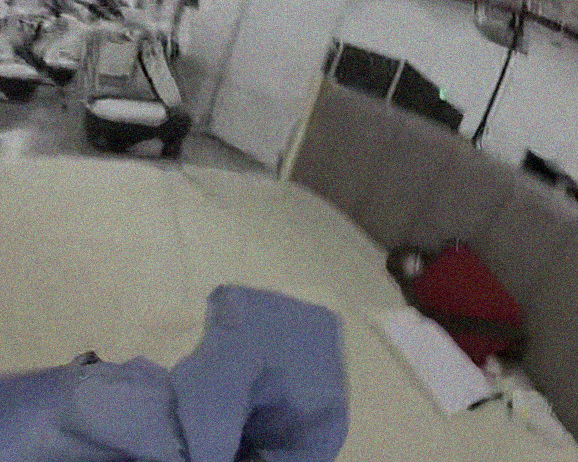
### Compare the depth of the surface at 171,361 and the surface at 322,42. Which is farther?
surface at 322,42

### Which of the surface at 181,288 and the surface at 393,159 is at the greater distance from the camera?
surface at 393,159

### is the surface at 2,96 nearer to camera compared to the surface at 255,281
No.

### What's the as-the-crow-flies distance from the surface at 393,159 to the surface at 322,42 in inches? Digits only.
78.4

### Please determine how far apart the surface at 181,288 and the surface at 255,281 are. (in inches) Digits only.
4.8

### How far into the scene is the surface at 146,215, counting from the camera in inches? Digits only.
22.9

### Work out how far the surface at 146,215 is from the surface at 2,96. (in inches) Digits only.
125.1

